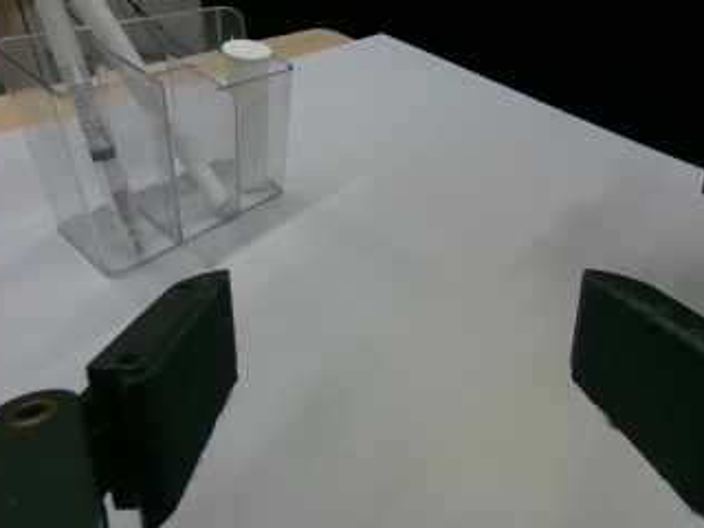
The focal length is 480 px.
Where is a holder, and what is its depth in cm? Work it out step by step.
Pixel: (157, 144)
Endpoints: (36, 165), (292, 71)
Apparent size = sqrt((292 - 36)**2 + (165 - 71)**2) = 273 px
Physical size ~ 13.8 cm
Depth = focal length * physical size / apparent size = 480 * 13.8 / 273 = 24.3 cm
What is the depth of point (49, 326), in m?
0.222
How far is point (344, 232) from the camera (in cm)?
30.7
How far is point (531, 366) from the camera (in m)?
0.251
